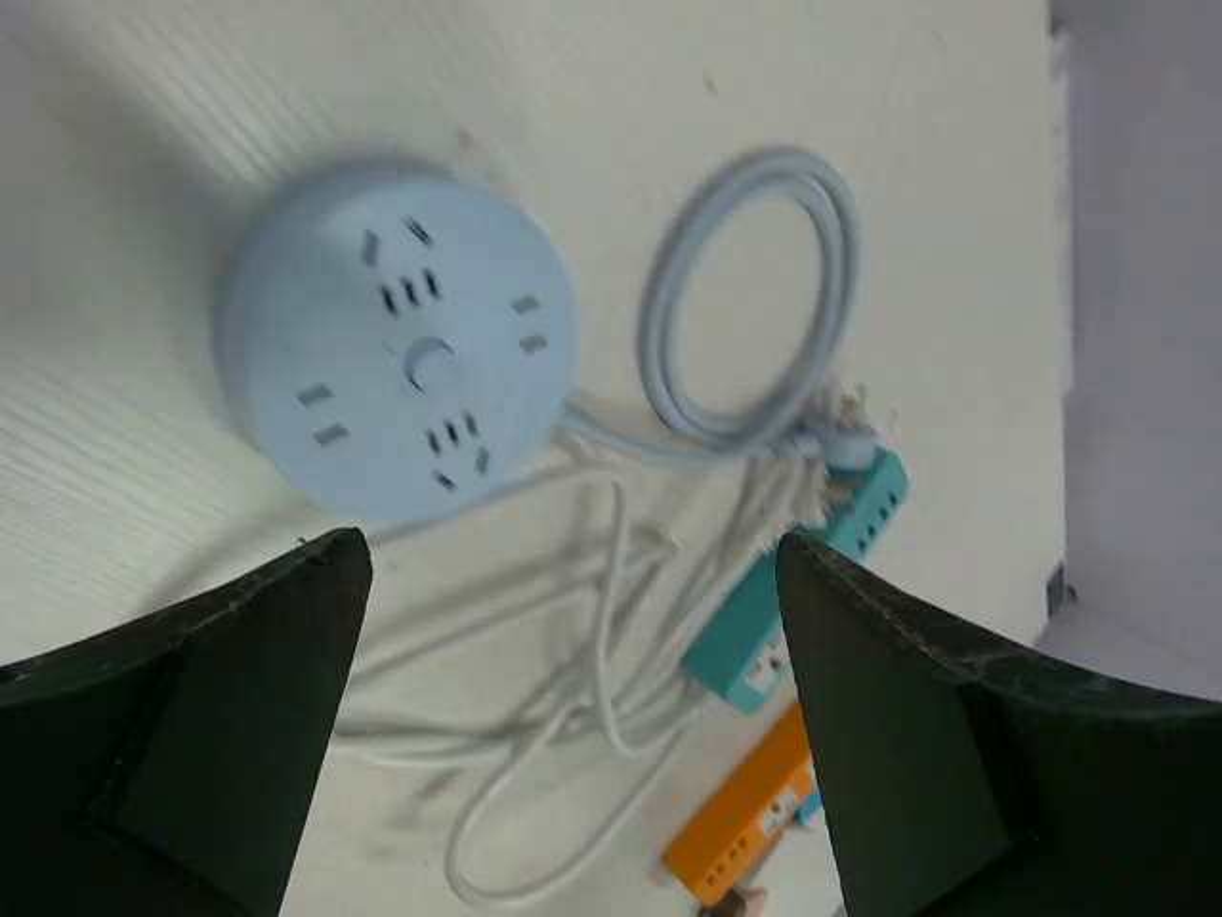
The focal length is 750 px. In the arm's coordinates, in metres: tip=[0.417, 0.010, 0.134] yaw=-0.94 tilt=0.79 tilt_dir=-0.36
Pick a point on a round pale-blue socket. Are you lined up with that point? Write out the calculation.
Round pale-blue socket: pixel (398, 341)
Where the gripper would land, going straight down: (381, 415)
Offset right in the image ≈ 0.008 m
Offset up in the image ≈ 0.020 m
Image right, in the arm's axes = (cos(yaw), sin(yaw)) = (cos(-0.94), sin(-0.94)) = (0.590, -0.808)
Image up, in the arm's axes = (-sin(yaw), cos(yaw)) = (0.808, 0.590)
Move = offset right * image right + offset up * image up = 0.008 * (0.590, -0.808) + 0.020 * (0.808, 0.590) = (0.021, 0.005) m
Goal = tip + move = (0.417, 0.010) + (0.021, 0.005) = (0.438, 0.015) m
Length of the move = sqrt(0.021^2 + 0.005^2) = 0.022 m
Lined up (within 0.02 m)? 0.022 >= 0.02, so no
